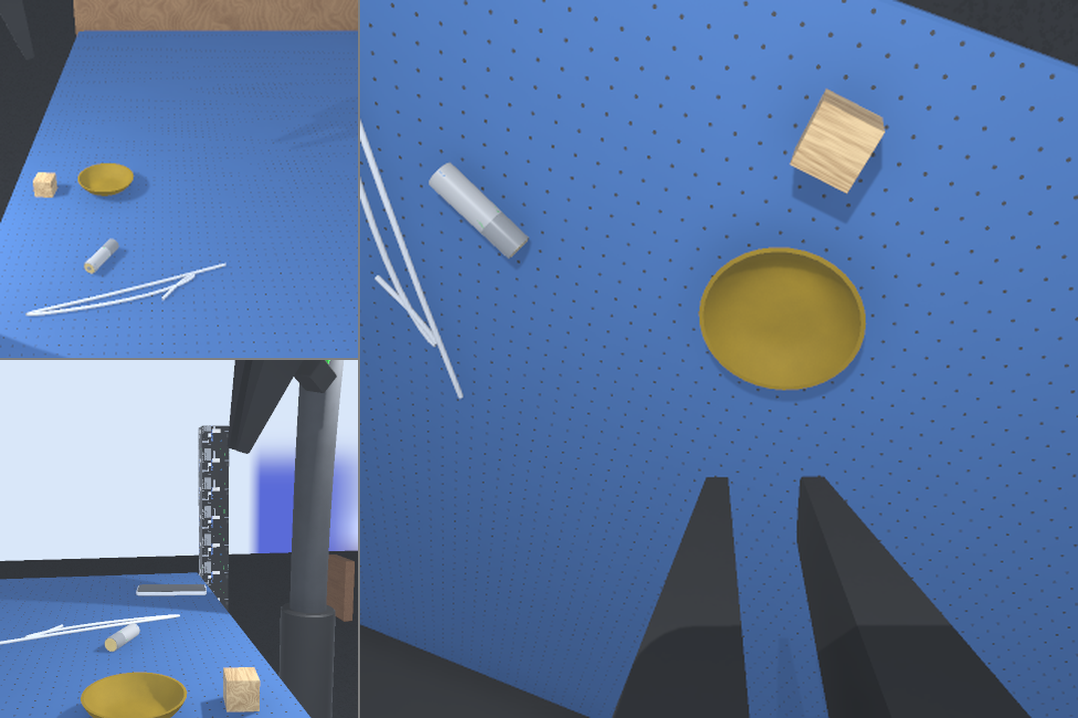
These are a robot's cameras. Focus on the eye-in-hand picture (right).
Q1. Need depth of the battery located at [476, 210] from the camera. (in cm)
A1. It's 36.6 centimetres away.

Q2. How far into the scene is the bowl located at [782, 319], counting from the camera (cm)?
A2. About 38.6 centimetres.

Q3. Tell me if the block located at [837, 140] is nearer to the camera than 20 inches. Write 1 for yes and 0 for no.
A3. 1

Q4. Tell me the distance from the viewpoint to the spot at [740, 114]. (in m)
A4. Estimated at 0.319 metres.

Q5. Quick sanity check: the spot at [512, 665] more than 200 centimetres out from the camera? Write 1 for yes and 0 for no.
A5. 0

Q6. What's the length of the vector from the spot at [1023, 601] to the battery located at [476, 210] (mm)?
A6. It comes to 553 millimetres.

